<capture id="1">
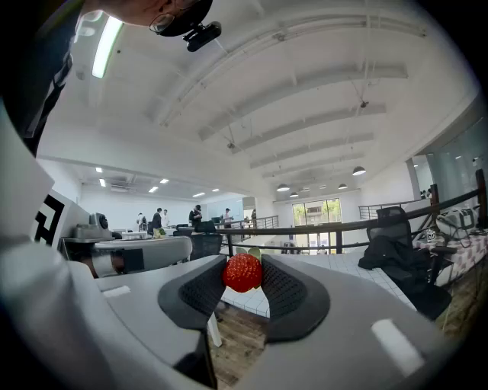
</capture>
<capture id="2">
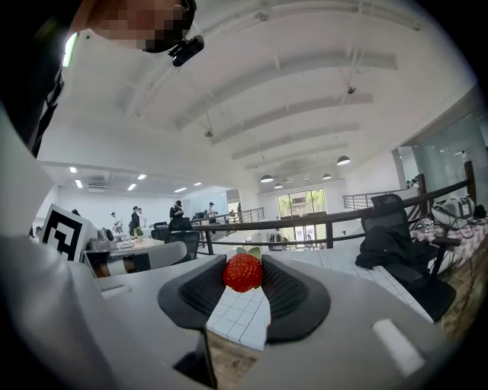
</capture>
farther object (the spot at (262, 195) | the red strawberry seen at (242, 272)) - the spot at (262, 195)
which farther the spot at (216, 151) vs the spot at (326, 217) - the spot at (216, 151)
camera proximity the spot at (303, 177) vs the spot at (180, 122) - the spot at (180, 122)
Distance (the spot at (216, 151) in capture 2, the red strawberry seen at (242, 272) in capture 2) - 474 cm
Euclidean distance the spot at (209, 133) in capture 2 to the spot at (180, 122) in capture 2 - 112 cm
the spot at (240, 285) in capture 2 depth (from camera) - 8 cm
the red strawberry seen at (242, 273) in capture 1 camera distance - 8 cm
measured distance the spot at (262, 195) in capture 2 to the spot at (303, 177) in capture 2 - 262 cm
